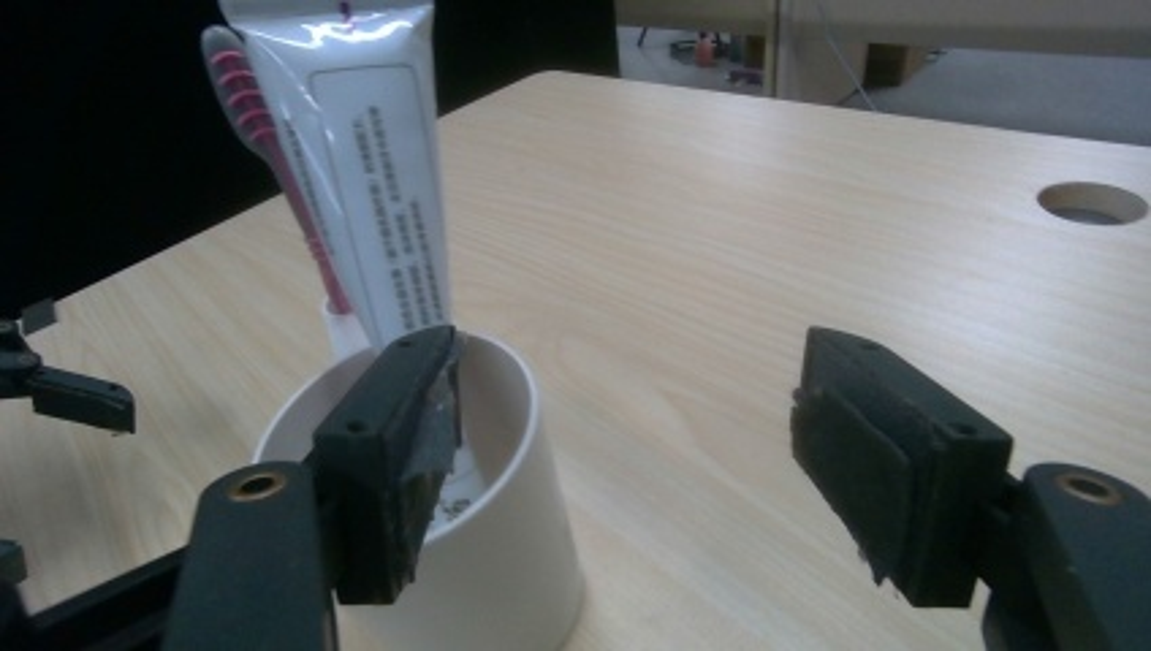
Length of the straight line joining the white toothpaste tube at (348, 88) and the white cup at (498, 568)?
4.8 in
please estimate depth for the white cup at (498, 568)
5.9 in
